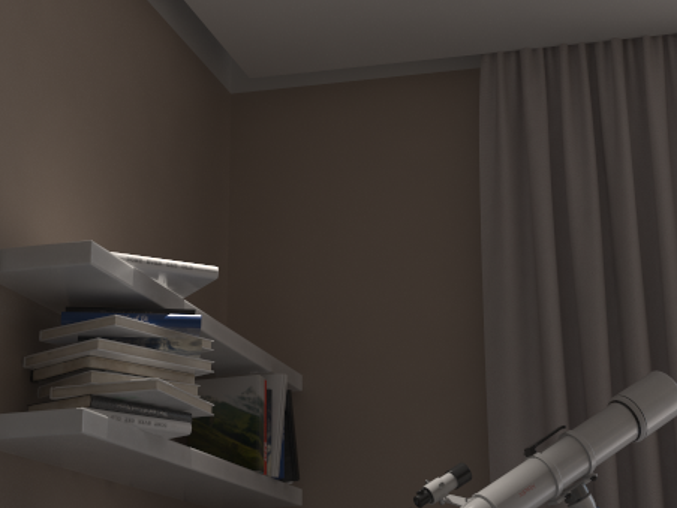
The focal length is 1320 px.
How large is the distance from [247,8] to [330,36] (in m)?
0.27

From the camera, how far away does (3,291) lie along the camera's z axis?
2791 millimetres

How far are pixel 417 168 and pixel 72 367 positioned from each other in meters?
1.50

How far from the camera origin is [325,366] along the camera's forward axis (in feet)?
12.7

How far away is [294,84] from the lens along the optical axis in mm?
4156

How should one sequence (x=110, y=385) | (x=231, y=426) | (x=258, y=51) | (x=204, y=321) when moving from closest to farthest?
1. (x=110, y=385)
2. (x=204, y=321)
3. (x=231, y=426)
4. (x=258, y=51)

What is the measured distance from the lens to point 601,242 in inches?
142

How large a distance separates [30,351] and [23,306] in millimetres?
95

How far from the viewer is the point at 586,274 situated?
3.58 metres

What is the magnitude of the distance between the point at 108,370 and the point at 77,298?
206mm

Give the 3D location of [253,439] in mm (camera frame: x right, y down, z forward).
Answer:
(-210, 474, 3441)

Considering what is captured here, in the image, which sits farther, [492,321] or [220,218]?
[220,218]

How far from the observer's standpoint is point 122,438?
8.87 feet

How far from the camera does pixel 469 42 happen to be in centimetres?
384

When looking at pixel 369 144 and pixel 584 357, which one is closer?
pixel 584 357

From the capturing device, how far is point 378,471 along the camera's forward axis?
3.73 meters

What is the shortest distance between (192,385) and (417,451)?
1012 mm

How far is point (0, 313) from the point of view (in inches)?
109

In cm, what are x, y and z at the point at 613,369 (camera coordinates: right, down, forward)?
(75, 32, 356)

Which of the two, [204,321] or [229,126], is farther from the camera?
[229,126]

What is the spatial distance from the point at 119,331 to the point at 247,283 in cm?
125

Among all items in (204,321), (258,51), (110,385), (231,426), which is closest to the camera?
(110,385)

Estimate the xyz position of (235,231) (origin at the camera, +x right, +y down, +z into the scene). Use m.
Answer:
(-0.30, -0.07, 4.07)
